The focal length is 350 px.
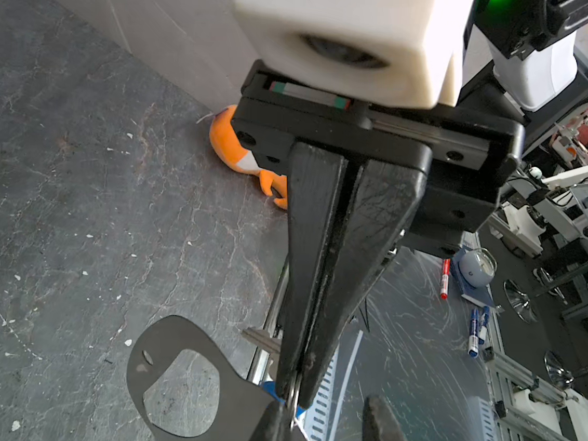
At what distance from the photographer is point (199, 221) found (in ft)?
1.901

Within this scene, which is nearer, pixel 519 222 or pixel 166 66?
pixel 166 66

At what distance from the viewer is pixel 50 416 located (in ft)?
1.199

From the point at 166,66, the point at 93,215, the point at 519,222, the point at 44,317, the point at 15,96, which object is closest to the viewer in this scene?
the point at 44,317

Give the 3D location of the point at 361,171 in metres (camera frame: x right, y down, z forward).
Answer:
(0.023, -0.015, 0.113)

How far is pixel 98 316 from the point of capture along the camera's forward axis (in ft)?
1.423

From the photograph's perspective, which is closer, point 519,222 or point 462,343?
point 462,343

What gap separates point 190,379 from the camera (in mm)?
443

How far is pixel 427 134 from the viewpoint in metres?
0.116

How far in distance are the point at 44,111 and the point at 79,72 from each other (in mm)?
114

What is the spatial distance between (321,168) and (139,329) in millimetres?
411

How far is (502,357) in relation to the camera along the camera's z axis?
2.473 feet

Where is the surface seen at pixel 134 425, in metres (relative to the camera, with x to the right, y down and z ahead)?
(-0.168, 0.205, 0.392)

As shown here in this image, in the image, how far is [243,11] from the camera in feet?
0.171

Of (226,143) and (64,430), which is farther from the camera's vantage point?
(226,143)

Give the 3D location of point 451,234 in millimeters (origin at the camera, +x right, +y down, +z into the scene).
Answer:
(69, 5, 147)

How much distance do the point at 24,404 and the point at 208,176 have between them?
38.5 centimetres

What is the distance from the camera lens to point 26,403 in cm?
36.2

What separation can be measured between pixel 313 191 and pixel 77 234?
0.457 metres

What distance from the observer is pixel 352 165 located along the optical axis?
0.389ft

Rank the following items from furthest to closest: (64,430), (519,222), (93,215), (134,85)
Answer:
(519,222)
(134,85)
(93,215)
(64,430)

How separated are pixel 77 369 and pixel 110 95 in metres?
0.430
